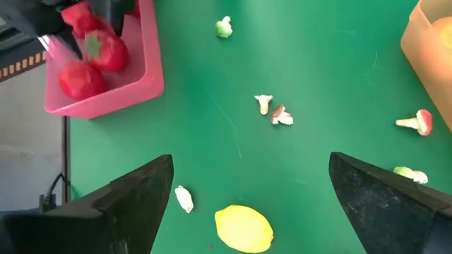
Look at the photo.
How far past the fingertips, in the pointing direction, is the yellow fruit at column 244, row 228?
0.110 m
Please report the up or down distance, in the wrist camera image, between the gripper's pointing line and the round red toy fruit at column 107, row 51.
up 0.038 m
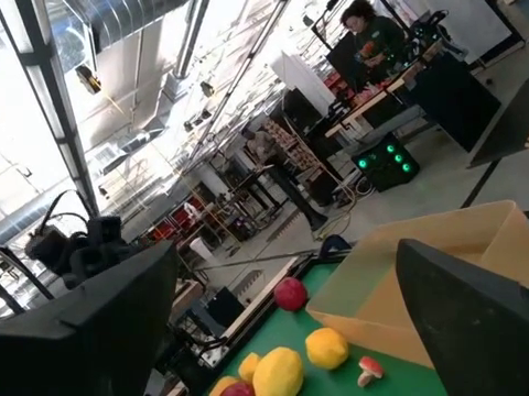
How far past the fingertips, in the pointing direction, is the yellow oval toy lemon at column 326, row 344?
0.280 m
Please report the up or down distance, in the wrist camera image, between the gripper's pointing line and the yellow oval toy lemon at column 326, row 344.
down 0.295 m
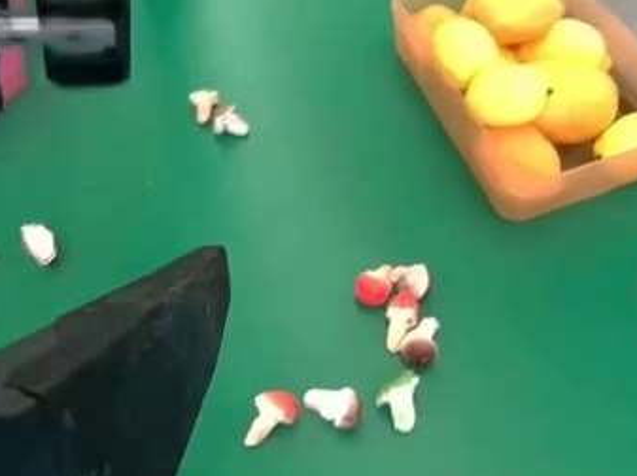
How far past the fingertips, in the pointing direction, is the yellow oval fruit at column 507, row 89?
0.373 m
